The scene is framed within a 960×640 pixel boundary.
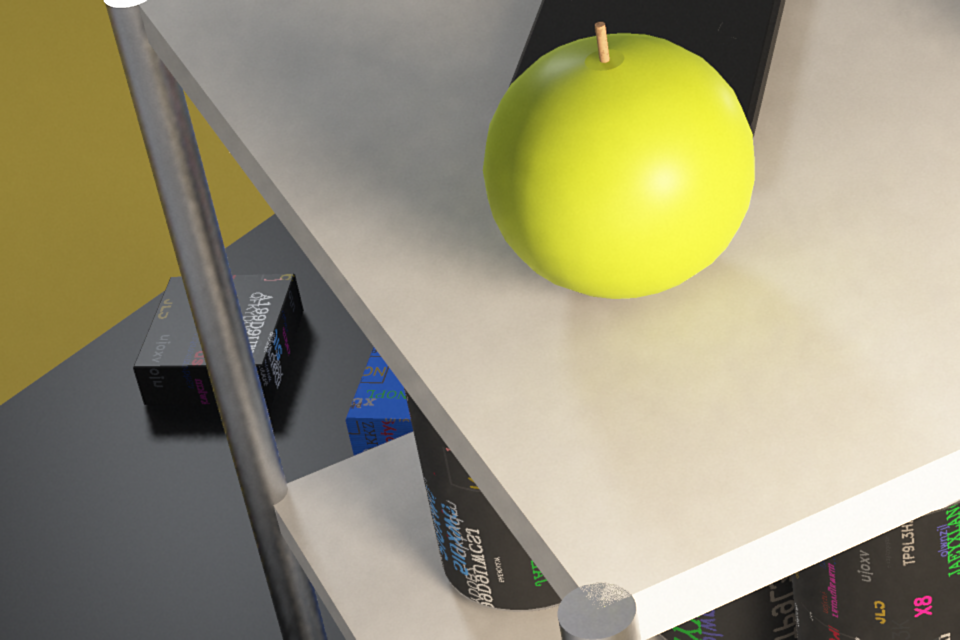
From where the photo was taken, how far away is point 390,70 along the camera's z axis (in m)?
0.72

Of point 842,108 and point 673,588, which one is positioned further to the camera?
point 842,108

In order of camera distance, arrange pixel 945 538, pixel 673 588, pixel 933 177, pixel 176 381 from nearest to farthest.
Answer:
pixel 673 588
pixel 933 177
pixel 945 538
pixel 176 381

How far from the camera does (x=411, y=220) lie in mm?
653

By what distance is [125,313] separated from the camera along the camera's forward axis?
2.64m

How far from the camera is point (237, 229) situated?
107.98 inches

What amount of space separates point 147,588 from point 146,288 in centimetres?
146.2

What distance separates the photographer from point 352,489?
2.987 feet

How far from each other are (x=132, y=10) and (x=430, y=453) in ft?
0.59

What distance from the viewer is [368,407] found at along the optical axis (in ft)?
3.30

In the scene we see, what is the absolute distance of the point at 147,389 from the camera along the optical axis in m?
1.35

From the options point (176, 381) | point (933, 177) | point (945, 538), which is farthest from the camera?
point (176, 381)

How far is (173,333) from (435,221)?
28.83 inches

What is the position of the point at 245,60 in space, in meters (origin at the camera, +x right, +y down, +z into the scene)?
(-0.073, -0.081, 0.736)

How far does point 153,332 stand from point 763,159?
0.77m

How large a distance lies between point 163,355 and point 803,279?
78.8 cm

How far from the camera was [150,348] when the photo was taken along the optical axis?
135.6 cm

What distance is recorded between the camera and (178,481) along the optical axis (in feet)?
4.28

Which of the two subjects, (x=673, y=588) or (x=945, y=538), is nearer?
(x=673, y=588)

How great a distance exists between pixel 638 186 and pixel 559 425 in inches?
2.41

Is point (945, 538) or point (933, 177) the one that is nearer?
point (933, 177)

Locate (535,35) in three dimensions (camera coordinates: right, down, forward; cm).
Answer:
(1.7, -8.5, 70.6)

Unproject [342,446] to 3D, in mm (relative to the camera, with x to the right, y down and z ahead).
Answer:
(-76, 70, 1307)
